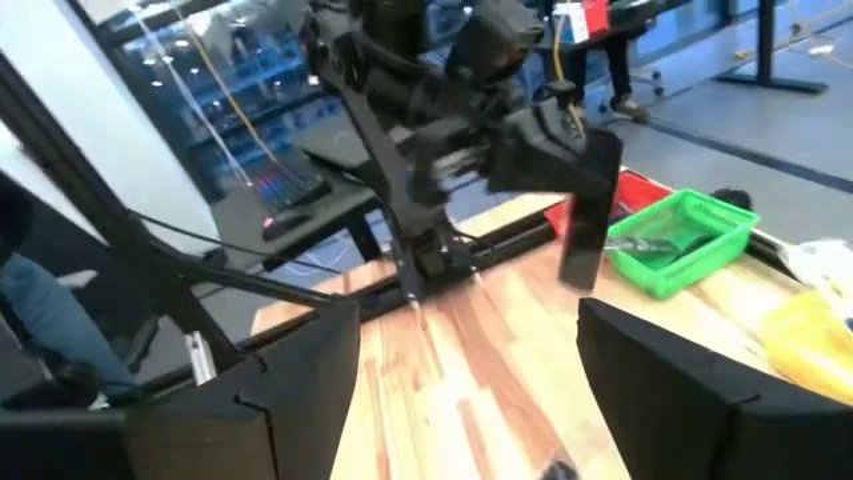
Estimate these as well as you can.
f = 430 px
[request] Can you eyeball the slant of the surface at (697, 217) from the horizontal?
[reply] about 78 deg
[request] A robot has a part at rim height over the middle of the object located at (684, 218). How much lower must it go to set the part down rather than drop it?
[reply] about 5 cm
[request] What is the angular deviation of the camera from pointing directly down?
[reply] about 61 deg
